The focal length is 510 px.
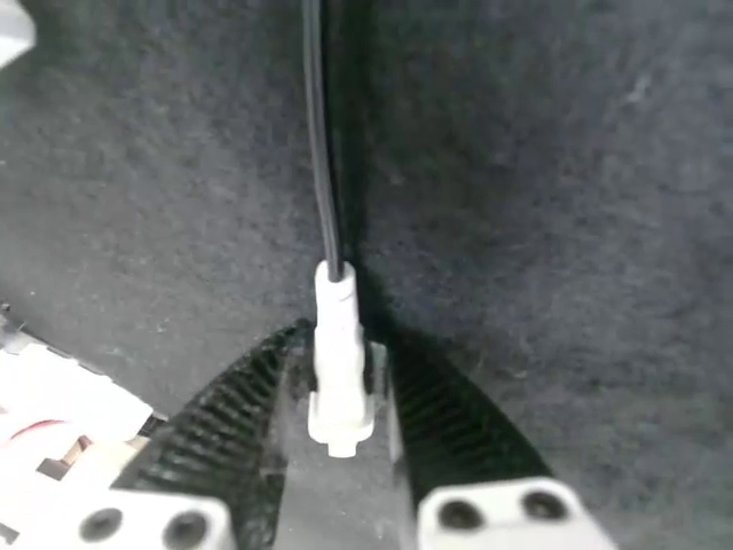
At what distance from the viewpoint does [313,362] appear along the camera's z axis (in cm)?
11.7

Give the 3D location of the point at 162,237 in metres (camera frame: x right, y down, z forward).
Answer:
(-0.048, -0.008, 0.113)

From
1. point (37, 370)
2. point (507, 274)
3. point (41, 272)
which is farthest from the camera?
point (37, 370)

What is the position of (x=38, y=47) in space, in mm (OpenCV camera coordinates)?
(-57, -38, 87)

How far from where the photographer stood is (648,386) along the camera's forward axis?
91 millimetres

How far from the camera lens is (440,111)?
6.8cm

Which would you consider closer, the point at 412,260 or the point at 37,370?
the point at 412,260

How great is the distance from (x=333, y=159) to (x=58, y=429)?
193mm

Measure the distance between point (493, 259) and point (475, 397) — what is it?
0.032m

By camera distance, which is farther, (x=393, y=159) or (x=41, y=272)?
(x=41, y=272)

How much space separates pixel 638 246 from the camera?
0.232 feet

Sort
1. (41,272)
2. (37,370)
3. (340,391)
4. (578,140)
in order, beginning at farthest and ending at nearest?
(37,370)
(41,272)
(340,391)
(578,140)

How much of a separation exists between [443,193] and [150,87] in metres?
0.050

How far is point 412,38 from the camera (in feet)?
0.205

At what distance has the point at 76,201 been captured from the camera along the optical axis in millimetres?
118

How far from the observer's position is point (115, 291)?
14.2 cm

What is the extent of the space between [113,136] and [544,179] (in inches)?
2.98

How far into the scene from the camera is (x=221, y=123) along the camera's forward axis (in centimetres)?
8.3

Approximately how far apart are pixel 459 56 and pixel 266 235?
0.172 ft

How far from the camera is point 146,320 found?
0.498ft

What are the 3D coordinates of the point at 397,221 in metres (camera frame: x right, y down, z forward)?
(0.003, -0.009, 0.085)

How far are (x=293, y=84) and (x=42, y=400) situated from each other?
0.619ft

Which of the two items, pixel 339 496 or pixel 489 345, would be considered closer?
pixel 489 345
